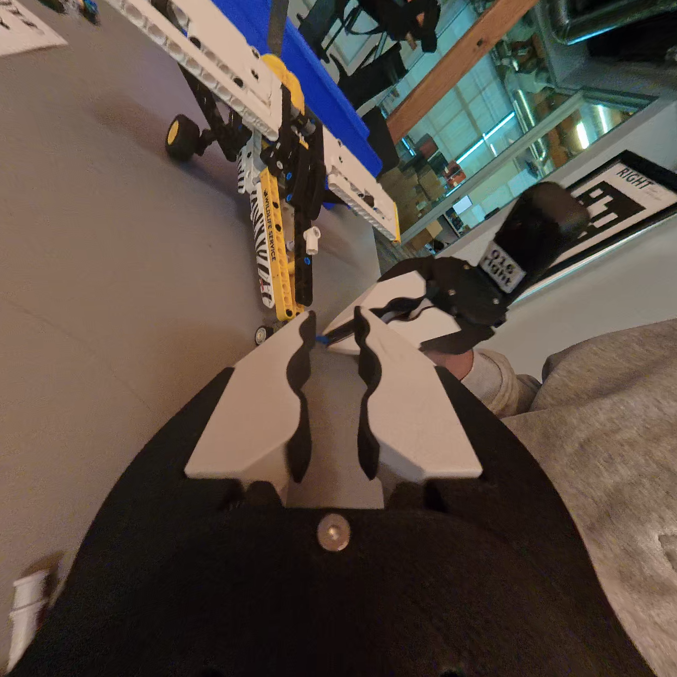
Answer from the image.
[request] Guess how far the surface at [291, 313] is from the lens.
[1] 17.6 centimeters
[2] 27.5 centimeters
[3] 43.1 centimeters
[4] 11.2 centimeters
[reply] [1]
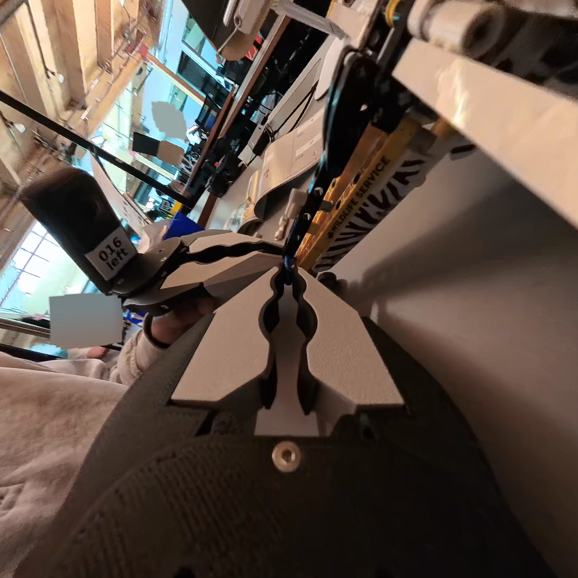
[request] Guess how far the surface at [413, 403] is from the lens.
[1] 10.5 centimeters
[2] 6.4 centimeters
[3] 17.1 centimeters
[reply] [2]
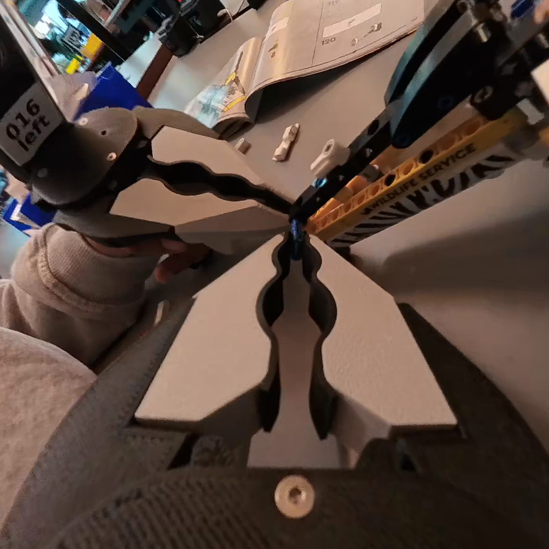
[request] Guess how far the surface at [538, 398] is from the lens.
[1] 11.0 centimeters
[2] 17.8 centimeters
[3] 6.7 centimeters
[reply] [1]
